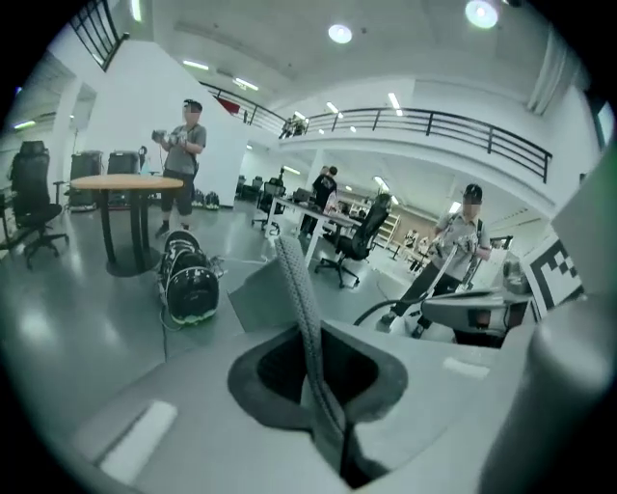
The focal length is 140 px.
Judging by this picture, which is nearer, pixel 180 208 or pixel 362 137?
pixel 180 208

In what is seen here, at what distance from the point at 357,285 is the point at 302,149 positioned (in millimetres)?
4154

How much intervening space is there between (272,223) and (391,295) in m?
2.597

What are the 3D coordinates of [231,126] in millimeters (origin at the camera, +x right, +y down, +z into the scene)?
(-1797, -2802, 2544)

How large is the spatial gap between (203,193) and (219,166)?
2.403 feet

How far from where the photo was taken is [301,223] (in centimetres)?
287.1

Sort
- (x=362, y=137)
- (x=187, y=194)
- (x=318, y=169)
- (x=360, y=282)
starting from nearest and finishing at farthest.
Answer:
(x=187, y=194) < (x=360, y=282) < (x=362, y=137) < (x=318, y=169)

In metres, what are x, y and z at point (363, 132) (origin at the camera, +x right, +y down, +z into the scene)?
(1.175, -2.507, 2.564)

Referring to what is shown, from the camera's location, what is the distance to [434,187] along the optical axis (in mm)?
2997

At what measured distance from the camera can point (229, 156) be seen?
9.521 feet

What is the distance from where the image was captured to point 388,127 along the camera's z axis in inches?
95.76

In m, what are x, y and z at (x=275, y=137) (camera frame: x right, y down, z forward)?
(-1.237, -3.970, 4.416)

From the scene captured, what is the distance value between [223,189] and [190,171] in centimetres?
218.8

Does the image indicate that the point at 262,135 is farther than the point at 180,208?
Yes

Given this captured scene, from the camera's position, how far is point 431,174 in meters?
2.396

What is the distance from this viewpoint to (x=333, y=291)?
1.555 metres

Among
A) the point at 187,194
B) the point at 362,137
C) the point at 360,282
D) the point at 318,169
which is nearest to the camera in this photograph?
the point at 187,194

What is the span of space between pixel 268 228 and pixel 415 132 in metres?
3.470

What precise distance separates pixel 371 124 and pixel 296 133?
2.961 m

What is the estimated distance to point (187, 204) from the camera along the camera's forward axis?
1376 millimetres

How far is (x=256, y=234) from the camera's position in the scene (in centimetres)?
243.4

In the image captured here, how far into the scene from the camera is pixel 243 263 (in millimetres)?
1507
